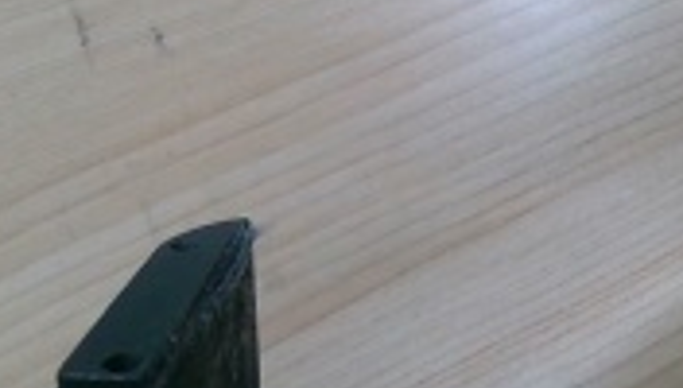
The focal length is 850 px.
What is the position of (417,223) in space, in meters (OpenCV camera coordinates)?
(0.018, 0.007, 0.200)

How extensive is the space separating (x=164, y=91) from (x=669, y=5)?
0.146m

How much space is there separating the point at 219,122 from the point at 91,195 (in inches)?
1.52

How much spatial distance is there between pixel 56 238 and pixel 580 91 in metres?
0.139

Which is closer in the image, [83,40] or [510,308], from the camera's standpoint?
[510,308]

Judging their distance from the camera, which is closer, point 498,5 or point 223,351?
point 223,351

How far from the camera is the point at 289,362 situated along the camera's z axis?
180 millimetres

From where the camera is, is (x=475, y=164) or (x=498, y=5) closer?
(x=475, y=164)

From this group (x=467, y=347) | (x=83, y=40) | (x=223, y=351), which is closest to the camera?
(x=223, y=351)

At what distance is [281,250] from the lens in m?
0.201

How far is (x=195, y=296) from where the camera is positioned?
0.281 ft

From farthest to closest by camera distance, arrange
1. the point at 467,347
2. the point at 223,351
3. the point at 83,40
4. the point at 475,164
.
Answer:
the point at 83,40
the point at 475,164
the point at 467,347
the point at 223,351

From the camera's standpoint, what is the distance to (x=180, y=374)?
0.077 meters

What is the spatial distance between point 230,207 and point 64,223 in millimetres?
42

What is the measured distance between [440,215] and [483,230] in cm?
1.1

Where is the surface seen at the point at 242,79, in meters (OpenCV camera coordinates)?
(-0.028, -0.032, 0.243)

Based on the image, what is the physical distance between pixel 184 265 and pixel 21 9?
216 mm

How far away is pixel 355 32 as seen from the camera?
0.250m

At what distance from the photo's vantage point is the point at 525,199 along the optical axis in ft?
0.656

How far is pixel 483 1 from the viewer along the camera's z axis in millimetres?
251

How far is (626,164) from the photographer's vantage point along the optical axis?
0.665 ft

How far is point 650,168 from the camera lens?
201 millimetres

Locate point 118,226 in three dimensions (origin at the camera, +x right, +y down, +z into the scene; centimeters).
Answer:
(-5.5, 0.8, 21.3)
